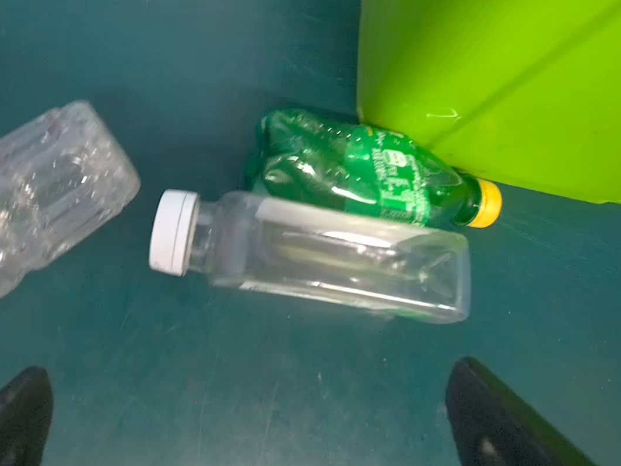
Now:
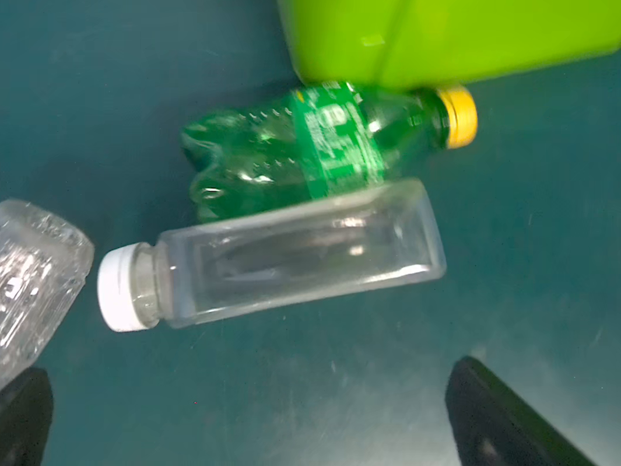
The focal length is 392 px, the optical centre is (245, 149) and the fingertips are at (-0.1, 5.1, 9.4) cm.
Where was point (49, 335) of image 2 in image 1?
[70, 245]
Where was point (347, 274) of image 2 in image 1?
[382, 289]
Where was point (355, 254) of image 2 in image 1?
[393, 275]
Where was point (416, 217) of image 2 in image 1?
[453, 266]
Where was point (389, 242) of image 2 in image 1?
[423, 277]
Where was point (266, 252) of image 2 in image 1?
[321, 244]
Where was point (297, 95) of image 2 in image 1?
[367, 130]
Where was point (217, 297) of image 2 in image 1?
[265, 266]
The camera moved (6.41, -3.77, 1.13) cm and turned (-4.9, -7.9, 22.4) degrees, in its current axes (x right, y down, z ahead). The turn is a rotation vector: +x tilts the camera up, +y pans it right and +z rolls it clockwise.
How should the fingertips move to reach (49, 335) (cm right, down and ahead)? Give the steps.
Same point in image 1: (70, 245)
Lens distortion: small
With the camera's turn undone = (70, 245) rotated by (4.9, 7.9, -22.4) degrees = (173, 253)
Parallax in x = 173 - 49 = 124 px
Pixels from centre = 173 - 245 = -72 px
Depth = (focal length * move right - pixels from centre * move ahead) / parallax = (392 * 6.41 - (-72) * 1.13) / 124 = (2512.72 - (-81.36)) / 124 = 2594.08 / 124 = 20.9 cm
Right of the camera ≈ -10.4 cm
Down from the camera ≈ 9.2 cm
Offset = (right, down, depth) - fingertips = (-10.4, 9.2, 20.9) - (-0.1, 5.1, 9.4) = (-10.3, 4.1, 11.5) cm
Would the fingertips close on that exact spot? no
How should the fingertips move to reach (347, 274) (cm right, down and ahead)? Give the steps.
Same point in image 1: (382, 289)
Lens distortion: small
With the camera's turn undone = (382, 289) rotated by (4.9, 7.9, -22.4) degrees = (481, 185)
Parallax in x = 481 - 347 = 134 px
Pixels from centre = 481 - 245 = 236 px
Depth = (focal length * move right - pixels from centre * move ahead) / parallax = (392 * 6.41 - 236 * 1.13) / 134 = (2512.72 - 266.68) / 134 = 2246.04 / 134 = 16.8 cm
Right of the camera ≈ 4.4 cm
Down from the camera ≈ 5.0 cm
Offset = (right, down, depth) - fingertips = (4.4, 5.0, 16.8) - (-0.1, 5.1, 9.4) = (4.5, -0.1, 7.4) cm
Would the fingertips close on that exact spot? no
